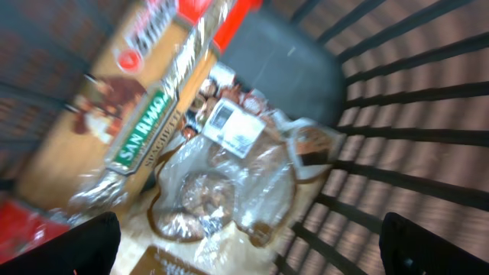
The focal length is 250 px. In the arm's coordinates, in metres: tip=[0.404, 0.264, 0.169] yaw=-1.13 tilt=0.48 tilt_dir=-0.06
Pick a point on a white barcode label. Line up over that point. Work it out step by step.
White barcode label: pixel (233, 128)
Going straight down, the gripper lands at: (207, 168)
Gap right in the image ≈ 0.024 m
Gap up in the image ≈ 0.039 m
Image right, in the arm's axes = (cos(yaw), sin(yaw)) = (cos(-1.13), sin(-1.13)) = (0.427, -0.904)
Image up, in the arm's axes = (-sin(yaw), cos(yaw)) = (0.904, 0.427)
Move = gap right * image right + gap up * image up = 0.024 * (0.427, -0.904) + 0.039 * (0.904, 0.427) = (0.046, -0.005) m
New position = tip + move = (0.404, 0.264) + (0.046, -0.005) = (0.450, 0.259) m
Length of the move = sqrt(0.046^2 + (-0.005)^2) = 0.046 m
Lined up before moving (within 0.02 m)? 0.046 >= 0.02, so no
